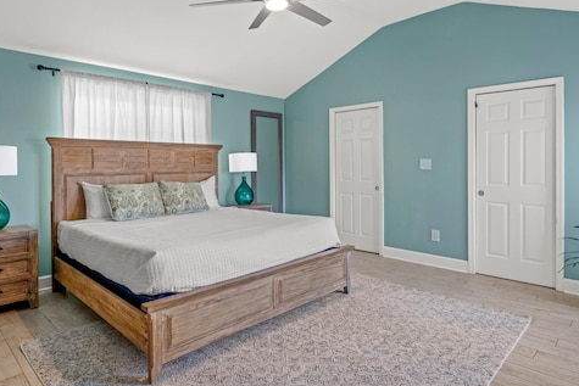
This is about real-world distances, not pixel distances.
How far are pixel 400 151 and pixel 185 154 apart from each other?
2.80 meters

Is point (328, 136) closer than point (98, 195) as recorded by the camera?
No

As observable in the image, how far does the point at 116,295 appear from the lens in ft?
7.99

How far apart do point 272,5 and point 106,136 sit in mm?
2563

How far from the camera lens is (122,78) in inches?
161

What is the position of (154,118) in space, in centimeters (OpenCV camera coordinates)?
(-170, -94, 442)

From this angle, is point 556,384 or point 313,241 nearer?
point 556,384

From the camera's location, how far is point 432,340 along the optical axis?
272 cm

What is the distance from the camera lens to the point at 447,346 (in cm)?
264

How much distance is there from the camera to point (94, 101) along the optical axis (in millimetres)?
3870

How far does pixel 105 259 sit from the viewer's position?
2551 millimetres

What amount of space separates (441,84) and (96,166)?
4079mm

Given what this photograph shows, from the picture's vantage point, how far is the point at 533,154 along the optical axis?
12.7 ft

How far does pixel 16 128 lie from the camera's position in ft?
11.0

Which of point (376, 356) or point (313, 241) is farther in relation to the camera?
point (313, 241)

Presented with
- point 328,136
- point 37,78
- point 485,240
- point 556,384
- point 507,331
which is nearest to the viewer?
point 556,384

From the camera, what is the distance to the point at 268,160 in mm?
6008

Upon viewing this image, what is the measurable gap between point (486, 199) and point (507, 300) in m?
1.15

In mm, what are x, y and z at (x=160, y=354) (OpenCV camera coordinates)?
(-756, 935, 2145)

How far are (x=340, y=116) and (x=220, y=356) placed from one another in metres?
3.93

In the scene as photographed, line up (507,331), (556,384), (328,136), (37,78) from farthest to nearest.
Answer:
(328,136) > (37,78) > (507,331) > (556,384)

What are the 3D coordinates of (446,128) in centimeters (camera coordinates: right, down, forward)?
(186, -78, 444)

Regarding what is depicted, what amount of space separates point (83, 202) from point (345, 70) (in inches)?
153
